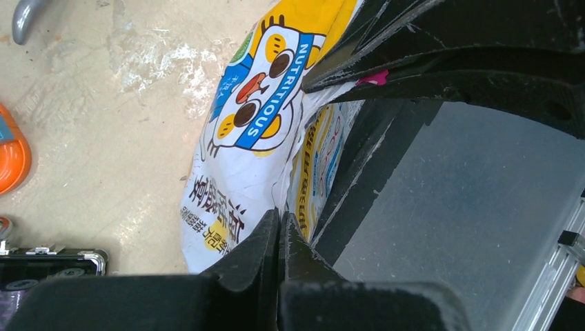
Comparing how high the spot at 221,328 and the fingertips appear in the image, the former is lower.
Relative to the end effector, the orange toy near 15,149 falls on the left.
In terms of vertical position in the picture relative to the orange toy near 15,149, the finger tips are further down.
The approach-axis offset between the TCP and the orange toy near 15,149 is 0.157 m.
